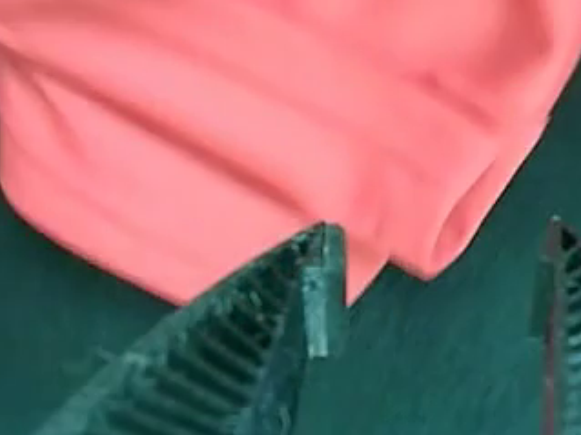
Distance of pixel (388, 195) from the lens? No need to be exact. Answer in a sentence. Answer: From the lens, pixel (388, 195) is about 0.22 meters away.
Distance of pixel (68, 306) from the lens? No need to be exact. Answer in a sentence. Answer: From the lens, pixel (68, 306) is about 0.23 meters away.
Distance of pixel (104, 259) from the lens? No need to be exact. Answer in a sentence. Answer: From the lens, pixel (104, 259) is about 0.23 meters away.
Distance of pixel (62, 354) from the lens? No need to be exact. Answer in a sentence. Answer: From the lens, pixel (62, 354) is about 0.24 meters away.
Distance of pixel (252, 71) from the lens? No need to be exact. Answer in a sentence. Answer: From the lens, pixel (252, 71) is about 0.21 meters away.
Distance of pixel (550, 91) from the lens? No need to be exact. Answer in a sentence. Answer: From the lens, pixel (550, 91) is about 0.20 meters away.
How far back from the lens is pixel (376, 252)? No need to be exact. Answer in a sentence. Answer: Seen from the camera, pixel (376, 252) lies at a depth of 0.22 meters.
